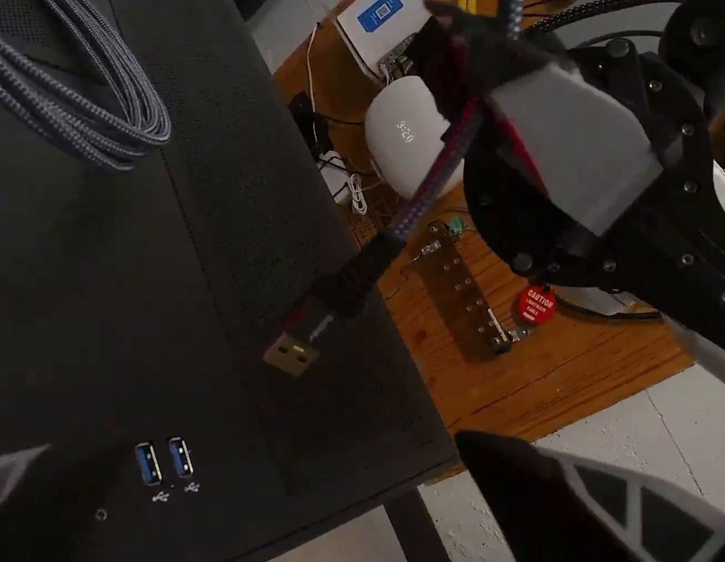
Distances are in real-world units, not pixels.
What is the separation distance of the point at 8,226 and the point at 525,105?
166 millimetres

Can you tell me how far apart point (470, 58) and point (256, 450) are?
164 mm

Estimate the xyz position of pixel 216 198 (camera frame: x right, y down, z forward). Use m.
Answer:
(-0.075, -0.044, 0.276)

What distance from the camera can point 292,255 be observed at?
0.304 metres

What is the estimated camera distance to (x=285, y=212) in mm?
325

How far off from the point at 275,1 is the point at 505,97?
1.781 m

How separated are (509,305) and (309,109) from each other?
76.1 centimetres

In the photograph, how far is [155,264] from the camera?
0.705 feet

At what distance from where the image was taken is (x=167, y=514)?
0.159 meters

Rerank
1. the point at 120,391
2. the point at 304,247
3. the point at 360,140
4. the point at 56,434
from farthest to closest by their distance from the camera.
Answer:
1. the point at 360,140
2. the point at 304,247
3. the point at 120,391
4. the point at 56,434

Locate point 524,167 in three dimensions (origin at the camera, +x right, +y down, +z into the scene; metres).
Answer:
(0.034, -0.023, 0.113)

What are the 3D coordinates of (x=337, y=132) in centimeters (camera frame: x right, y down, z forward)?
(-5.8, -39.1, 141.3)

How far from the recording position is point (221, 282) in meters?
0.243

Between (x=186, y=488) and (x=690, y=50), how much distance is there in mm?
217

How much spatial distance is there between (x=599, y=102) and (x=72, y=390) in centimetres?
16.0

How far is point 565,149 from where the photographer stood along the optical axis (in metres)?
0.110

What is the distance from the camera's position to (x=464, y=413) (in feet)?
3.911

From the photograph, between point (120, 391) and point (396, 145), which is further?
point (396, 145)

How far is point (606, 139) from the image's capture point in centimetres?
11.5

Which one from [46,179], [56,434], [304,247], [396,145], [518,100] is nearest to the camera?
[518,100]

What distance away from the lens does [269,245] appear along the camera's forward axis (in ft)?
0.952

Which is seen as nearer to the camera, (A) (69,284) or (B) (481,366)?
(A) (69,284)

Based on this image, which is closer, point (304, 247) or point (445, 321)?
point (304, 247)
